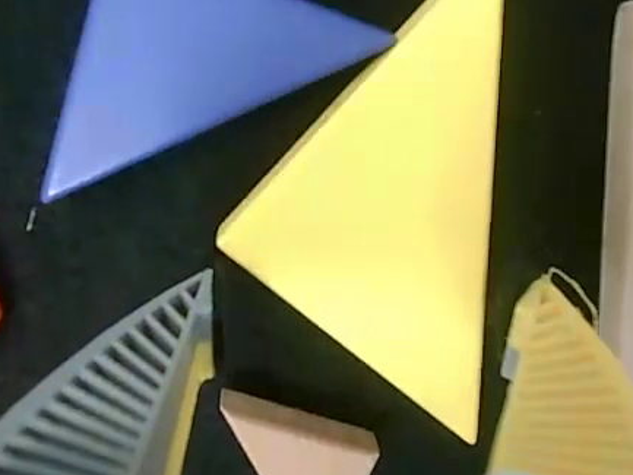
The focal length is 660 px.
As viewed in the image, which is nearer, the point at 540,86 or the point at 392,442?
the point at 540,86

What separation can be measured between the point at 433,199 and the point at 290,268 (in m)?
0.031

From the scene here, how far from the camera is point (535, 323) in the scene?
0.380 ft

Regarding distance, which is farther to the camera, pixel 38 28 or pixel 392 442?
pixel 392 442

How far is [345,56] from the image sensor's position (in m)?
0.111

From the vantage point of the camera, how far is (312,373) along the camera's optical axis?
0.474ft

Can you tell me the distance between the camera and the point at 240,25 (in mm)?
107

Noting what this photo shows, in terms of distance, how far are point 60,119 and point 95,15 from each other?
0.024 meters

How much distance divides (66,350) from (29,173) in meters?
0.039

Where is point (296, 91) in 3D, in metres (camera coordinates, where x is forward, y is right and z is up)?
(0.121, -0.004, 0.027)

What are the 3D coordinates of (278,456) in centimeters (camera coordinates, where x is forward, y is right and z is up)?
(14.2, -0.8, -4.6)

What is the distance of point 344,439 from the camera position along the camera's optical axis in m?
0.146

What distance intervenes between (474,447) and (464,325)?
0.033m

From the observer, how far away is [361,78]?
0.119 metres

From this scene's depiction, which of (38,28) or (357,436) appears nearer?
(38,28)

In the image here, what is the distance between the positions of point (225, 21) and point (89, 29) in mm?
23

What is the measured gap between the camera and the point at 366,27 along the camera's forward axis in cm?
11.0

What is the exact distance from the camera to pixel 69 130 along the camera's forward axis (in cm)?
11.1

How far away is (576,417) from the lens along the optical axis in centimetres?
9.4

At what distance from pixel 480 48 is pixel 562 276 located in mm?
51

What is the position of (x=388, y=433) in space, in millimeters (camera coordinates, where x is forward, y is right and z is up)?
(151, 16, -43)
